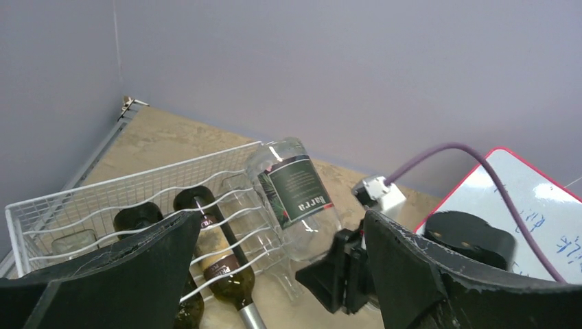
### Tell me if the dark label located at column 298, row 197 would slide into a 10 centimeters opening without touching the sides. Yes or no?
Yes.

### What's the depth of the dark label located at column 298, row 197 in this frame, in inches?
15.2

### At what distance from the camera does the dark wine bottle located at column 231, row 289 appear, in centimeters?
46.1

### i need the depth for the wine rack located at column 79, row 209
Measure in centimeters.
51.7

